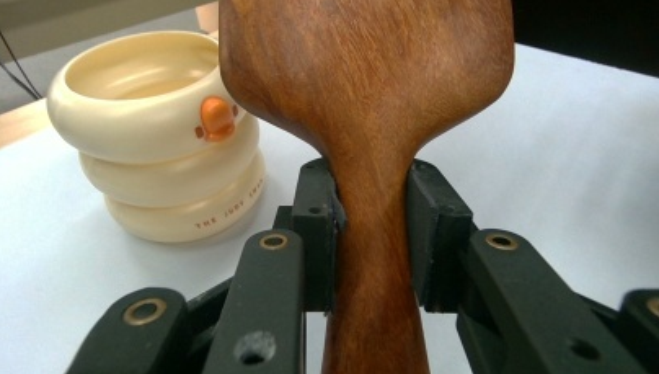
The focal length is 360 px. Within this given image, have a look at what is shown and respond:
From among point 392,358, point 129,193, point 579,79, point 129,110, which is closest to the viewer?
point 392,358

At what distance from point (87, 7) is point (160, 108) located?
142.6cm

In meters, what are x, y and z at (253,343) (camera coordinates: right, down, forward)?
(-0.010, 0.022, 0.049)

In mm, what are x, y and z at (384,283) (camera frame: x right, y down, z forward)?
(13, 23, 84)

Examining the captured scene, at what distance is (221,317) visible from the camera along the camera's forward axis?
0.172 feet

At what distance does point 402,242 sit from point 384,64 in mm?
43

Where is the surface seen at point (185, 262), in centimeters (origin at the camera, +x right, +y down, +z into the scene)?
(-8.8, 4.6, 21.6)

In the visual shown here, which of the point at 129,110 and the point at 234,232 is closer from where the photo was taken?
the point at 129,110

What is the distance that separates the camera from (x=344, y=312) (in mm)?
84

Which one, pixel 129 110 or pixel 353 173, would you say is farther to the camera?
pixel 129 110

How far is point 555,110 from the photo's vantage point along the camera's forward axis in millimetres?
332

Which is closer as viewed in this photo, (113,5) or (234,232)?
(234,232)

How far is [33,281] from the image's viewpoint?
207 mm

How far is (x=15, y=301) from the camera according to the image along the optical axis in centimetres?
19.8

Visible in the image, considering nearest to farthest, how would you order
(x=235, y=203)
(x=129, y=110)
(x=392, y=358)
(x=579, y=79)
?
(x=392, y=358), (x=129, y=110), (x=235, y=203), (x=579, y=79)

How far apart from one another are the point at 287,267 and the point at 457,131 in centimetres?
28.1

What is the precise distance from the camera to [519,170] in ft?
0.902

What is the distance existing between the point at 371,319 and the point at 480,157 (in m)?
0.238

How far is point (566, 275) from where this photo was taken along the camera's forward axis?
0.693 ft

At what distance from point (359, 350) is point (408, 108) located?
5.7cm

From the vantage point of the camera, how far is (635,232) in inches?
9.15

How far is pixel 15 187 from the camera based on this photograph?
0.857ft

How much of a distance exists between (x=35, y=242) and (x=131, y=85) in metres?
0.120
